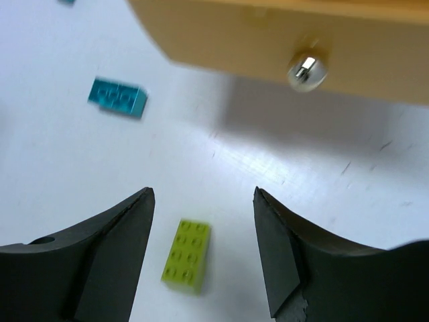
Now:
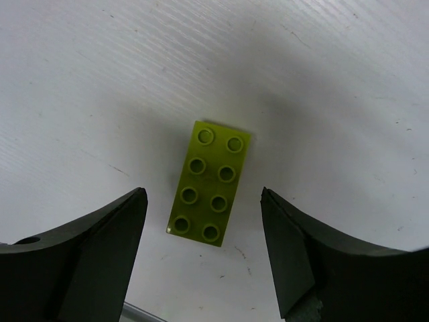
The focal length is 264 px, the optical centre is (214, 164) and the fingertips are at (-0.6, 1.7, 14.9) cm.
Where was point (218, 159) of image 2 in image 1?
[191, 235]
